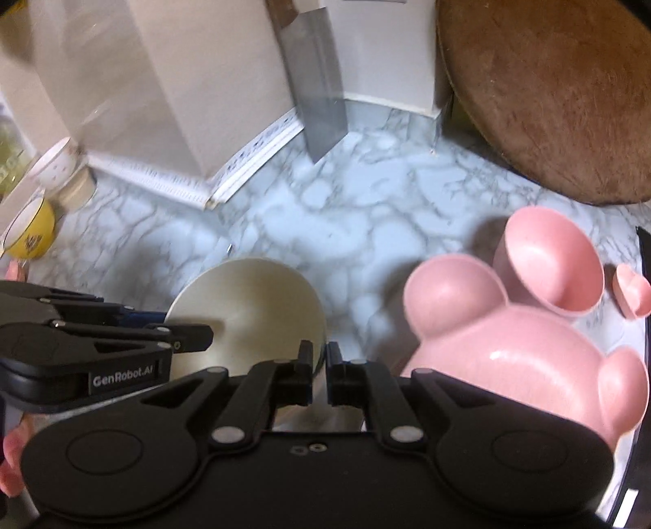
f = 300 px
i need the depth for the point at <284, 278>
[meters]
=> Looks like 0.183 m.
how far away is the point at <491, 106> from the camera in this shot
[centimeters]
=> The camera is 26.6 cm from the point at <491, 106>.
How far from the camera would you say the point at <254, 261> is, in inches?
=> Approximately 7.4 in.
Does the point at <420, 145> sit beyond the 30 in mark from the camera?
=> No.
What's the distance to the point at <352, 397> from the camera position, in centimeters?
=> That's 9.8 cm.
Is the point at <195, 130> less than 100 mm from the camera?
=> No.
